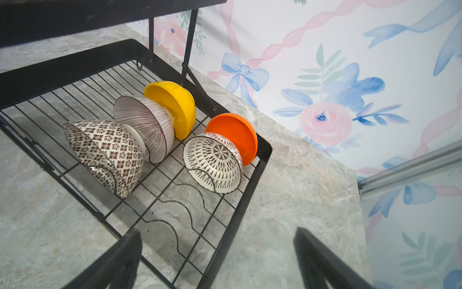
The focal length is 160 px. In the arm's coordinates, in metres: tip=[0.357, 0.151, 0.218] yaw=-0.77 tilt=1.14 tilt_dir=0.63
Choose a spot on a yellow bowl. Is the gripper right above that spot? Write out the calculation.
Yellow bowl: at (166, 92)
Going straight down, the gripper lands at: (170, 259)
Gap right in the image ≈ -0.058 m
Gap up in the image ≈ 0.218 m
Image right, in the arm's axes = (cos(yaw), sin(yaw)) = (cos(-0.77), sin(-0.77)) = (0.718, -0.696)
Image up, in the arm's axes = (-sin(yaw), cos(yaw)) = (0.696, 0.718)
Move = gap right × image right + gap up × image up = -0.058 × (0.718, -0.696) + 0.218 × (0.696, 0.718) = (0.110, 0.197) m
Target = tip + move = (0.357, 0.151) + (0.110, 0.197) = (0.467, 0.348) m
Length of the move = √(0.110² + 0.197²) = 0.226 m
Lined up (within 0.02 m)? 0.226 ≥ 0.02, so no
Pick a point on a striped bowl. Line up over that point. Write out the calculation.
Striped bowl: at (140, 112)
Going straight down, the gripper lands at: (170, 259)
Gap right in the image ≈ -0.097 m
Gap up in the image ≈ 0.209 m
Image right, in the arm's axes = (cos(yaw), sin(yaw)) = (cos(-0.77), sin(-0.77)) = (0.718, -0.696)
Image up, in the arm's axes = (-sin(yaw), cos(yaw)) = (0.696, 0.718)
Move = gap right × image right + gap up × image up = -0.097 × (0.718, -0.696) + 0.209 × (0.696, 0.718) = (0.076, 0.218) m
Target = tip + move = (0.357, 0.151) + (0.076, 0.218) = (0.433, 0.369) m
Length of the move = √(0.076² + 0.218²) = 0.231 m
Already lined up (within 0.02 m)? 0.231 ≥ 0.02, so no
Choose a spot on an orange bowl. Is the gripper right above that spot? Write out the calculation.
Orange bowl: at (228, 124)
Going straight down, the gripper lands at: (170, 259)
Gap right in the image ≈ 0.066 m
Gap up in the image ≈ 0.203 m
Image right, in the arm's axes = (cos(yaw), sin(yaw)) = (cos(-0.77), sin(-0.77)) = (0.718, -0.696)
Image up, in the arm's axes = (-sin(yaw), cos(yaw)) = (0.696, 0.718)
Move = gap right × image right + gap up × image up = 0.066 × (0.718, -0.696) + 0.203 × (0.696, 0.718) = (0.189, 0.100) m
Target = tip + move = (0.357, 0.151) + (0.189, 0.100) = (0.546, 0.251) m
Length of the move = √(0.189² + 0.100²) = 0.214 m
Lined up (within 0.02 m)? 0.214 ≥ 0.02, so no
